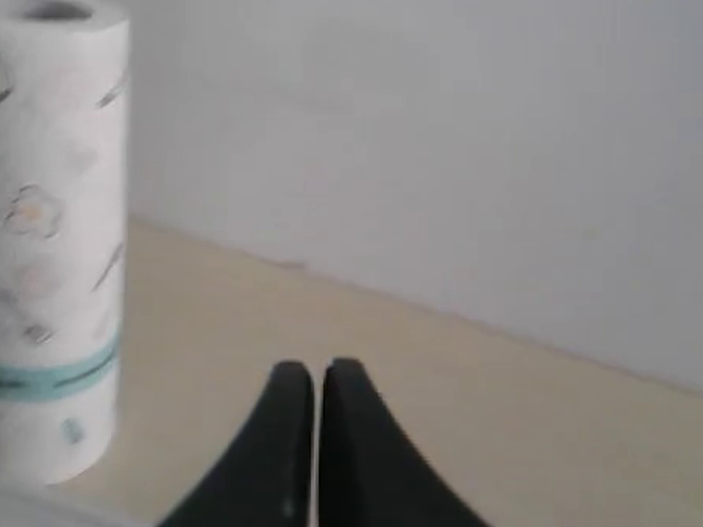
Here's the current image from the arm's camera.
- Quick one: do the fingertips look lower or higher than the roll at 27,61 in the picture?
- lower
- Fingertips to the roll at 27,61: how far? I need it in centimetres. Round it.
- 21 centimeters
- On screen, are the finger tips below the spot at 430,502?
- no
